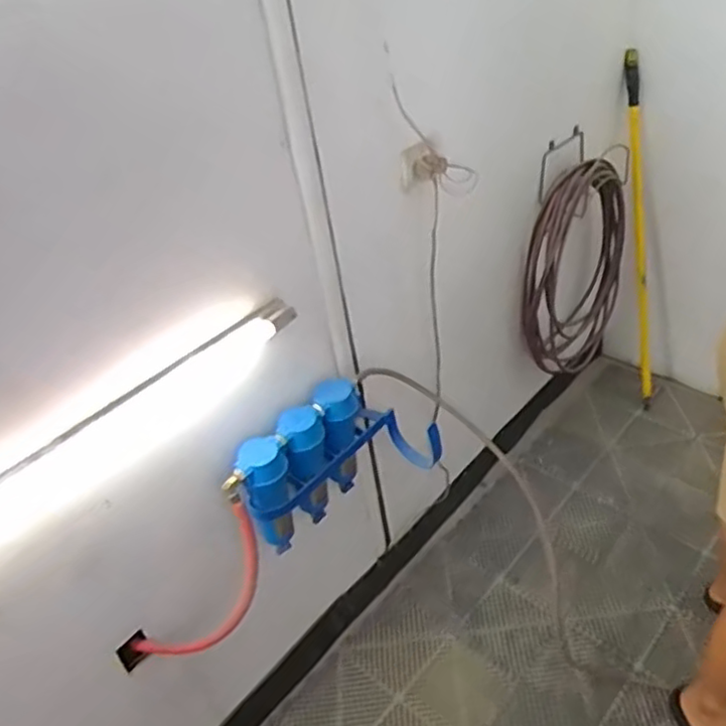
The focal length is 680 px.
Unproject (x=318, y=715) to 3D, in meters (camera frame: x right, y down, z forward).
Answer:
(-0.101, 0.829, 1.591)

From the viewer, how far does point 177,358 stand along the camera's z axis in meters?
1.070

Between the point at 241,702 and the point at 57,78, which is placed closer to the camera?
the point at 57,78

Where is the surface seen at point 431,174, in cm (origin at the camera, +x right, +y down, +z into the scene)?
(14.0, -37.7, 136.6)

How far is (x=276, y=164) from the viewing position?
1132mm

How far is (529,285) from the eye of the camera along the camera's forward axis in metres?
1.855

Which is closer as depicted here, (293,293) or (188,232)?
(188,232)

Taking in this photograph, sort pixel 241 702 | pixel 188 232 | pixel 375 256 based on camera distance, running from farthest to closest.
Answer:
pixel 241 702 → pixel 375 256 → pixel 188 232

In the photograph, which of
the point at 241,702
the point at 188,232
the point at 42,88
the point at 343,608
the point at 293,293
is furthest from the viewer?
the point at 343,608

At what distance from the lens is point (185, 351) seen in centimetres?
107.5

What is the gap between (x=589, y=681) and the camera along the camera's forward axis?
4.996ft

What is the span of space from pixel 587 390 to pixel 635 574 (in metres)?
0.730

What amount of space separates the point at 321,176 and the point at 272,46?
0.229 meters

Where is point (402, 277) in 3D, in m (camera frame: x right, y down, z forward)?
(0.086, -0.179, 1.430)

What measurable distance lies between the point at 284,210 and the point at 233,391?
1.035ft

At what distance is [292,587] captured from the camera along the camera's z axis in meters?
1.545

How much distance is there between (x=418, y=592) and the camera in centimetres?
182.4

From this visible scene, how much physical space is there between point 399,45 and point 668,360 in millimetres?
1620

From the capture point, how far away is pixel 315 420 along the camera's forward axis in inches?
50.14

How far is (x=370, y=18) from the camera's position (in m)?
1.133

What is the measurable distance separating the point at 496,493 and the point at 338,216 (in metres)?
1.105

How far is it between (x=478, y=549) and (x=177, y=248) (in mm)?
1252

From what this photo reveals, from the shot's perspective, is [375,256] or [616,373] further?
[616,373]
